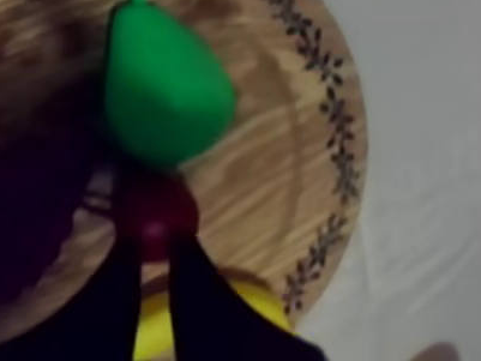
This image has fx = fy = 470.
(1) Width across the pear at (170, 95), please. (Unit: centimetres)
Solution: Close to 7.1cm.
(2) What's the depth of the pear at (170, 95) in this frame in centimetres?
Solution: Roughly 21.1cm from the viewpoint.
